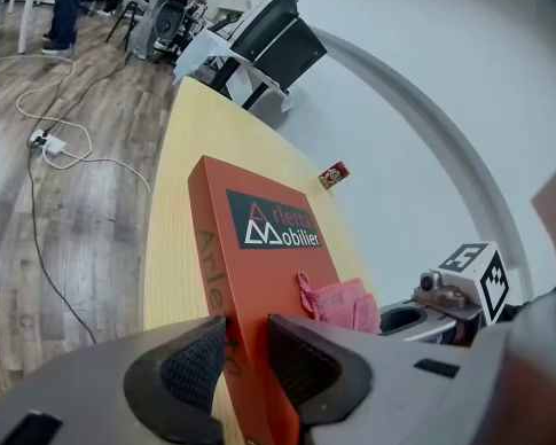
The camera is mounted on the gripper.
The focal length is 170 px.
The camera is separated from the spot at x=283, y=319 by 3.7 in.
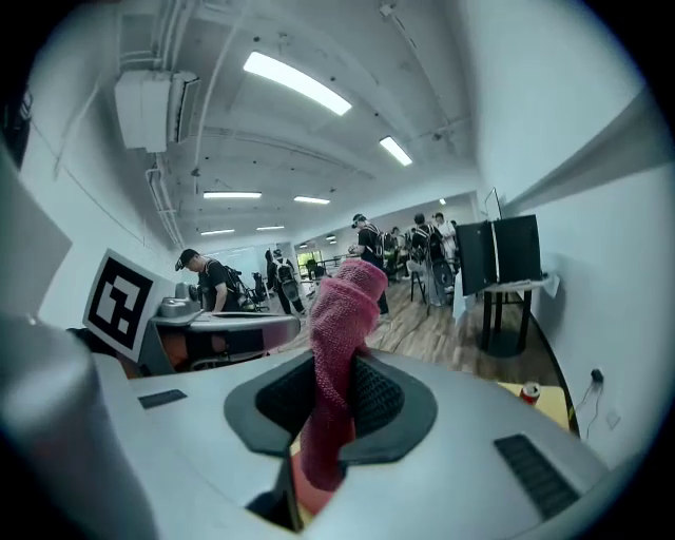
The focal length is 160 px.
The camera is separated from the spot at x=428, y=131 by 92.8 in.
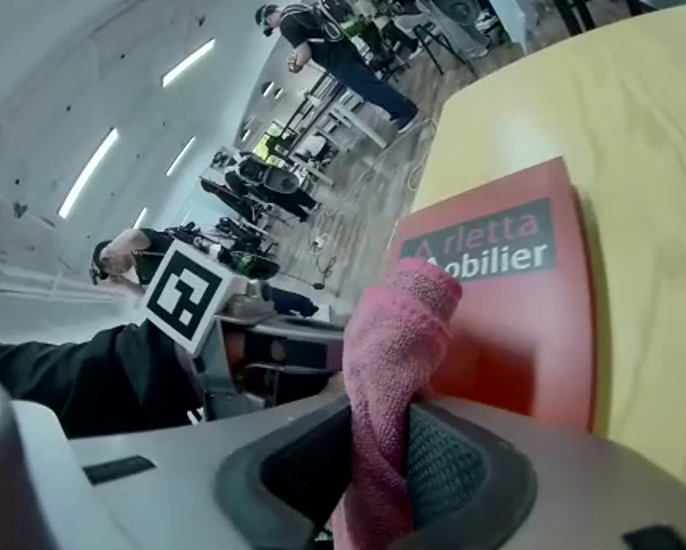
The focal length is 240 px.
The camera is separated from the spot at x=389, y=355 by 3.3 in.
